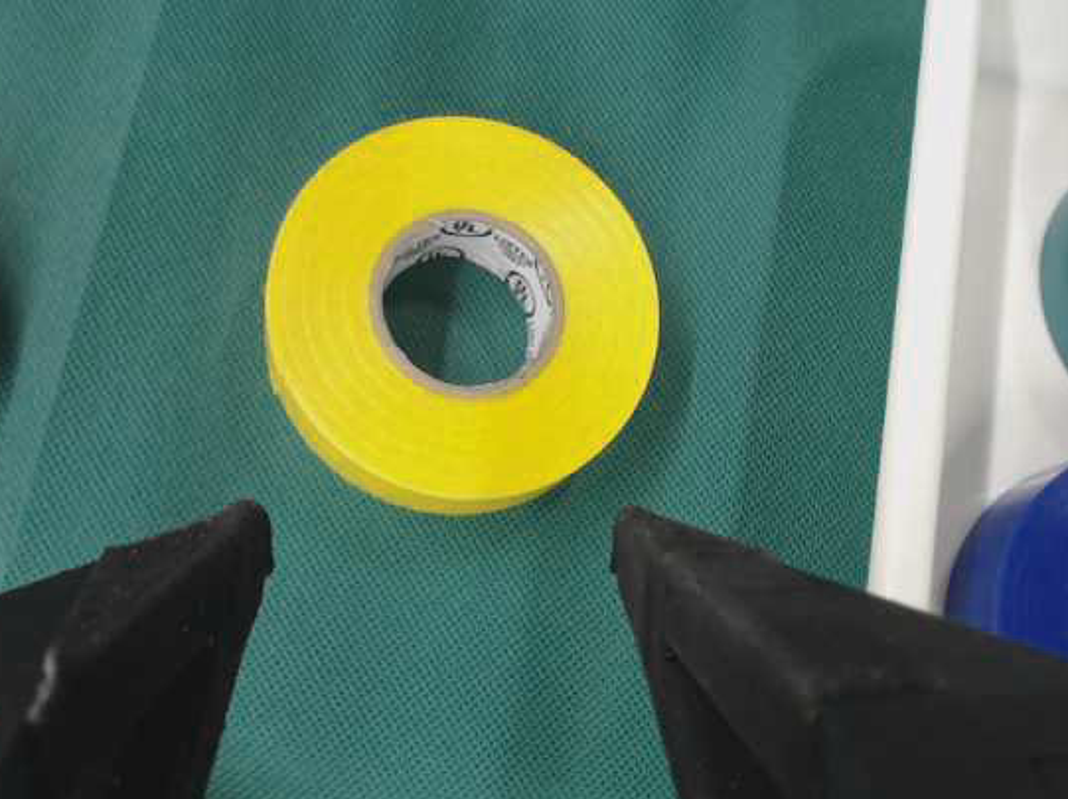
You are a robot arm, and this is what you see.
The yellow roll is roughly 7.3 centimeters across.
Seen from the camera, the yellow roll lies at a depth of 22.8 centimeters.
